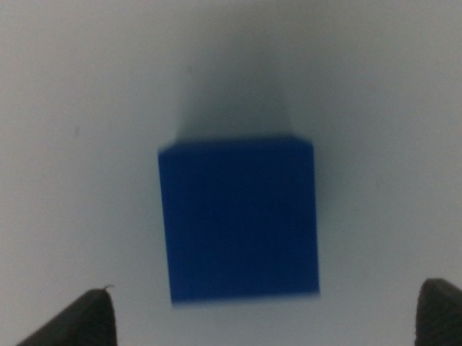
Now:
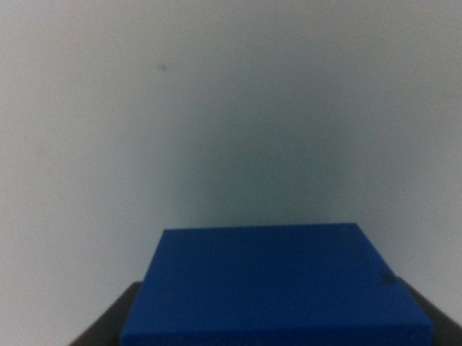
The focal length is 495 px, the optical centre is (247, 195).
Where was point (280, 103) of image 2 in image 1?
[253, 63]
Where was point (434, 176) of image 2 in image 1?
[355, 115]
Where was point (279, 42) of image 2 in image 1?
[252, 24]
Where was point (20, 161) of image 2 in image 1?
[85, 99]
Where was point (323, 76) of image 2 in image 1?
[280, 46]
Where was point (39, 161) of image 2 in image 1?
[98, 99]
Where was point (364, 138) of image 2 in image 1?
[307, 88]
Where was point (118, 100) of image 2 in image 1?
[150, 59]
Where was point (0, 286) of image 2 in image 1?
[65, 185]
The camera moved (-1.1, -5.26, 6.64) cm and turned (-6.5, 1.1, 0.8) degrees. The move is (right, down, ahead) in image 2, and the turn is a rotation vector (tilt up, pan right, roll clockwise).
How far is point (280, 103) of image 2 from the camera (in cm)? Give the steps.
In image 1: (253, 63)
Lens distortion: small
Without the rotation = (253, 63) rotated by (6.5, -1.1, -0.8) degrees = (241, 1)
Shift in y = 1 - 103 = -102 px
Pixels from centre = 1 - 195 = -194 px
Depth = (focal length * move down - pixels from centre * move ahead) / shift = (495 * (-5.26) - (-194) * 6.64) / (-102) = (-2603.7 - (-1288.16)) / (-102) = -1315.54 / (-102) = 12.9 cm
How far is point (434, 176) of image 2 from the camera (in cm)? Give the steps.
In image 1: (355, 115)
Lens distortion: small
Without the rotation = (355, 115) rotated by (6.5, -1.1, -0.8) degrees = (346, 55)
Shift in y = 55 - 176 = -121 px
Pixels from centre = 55 - 195 = -140 px
Depth = (focal length * move down - pixels from centre * move ahead) / shift = (495 * (-5.26) - (-140) * 6.64) / (-121) = (-2603.7 - (-929.6)) / (-121) = -1674.1 / (-121) = 13.8 cm
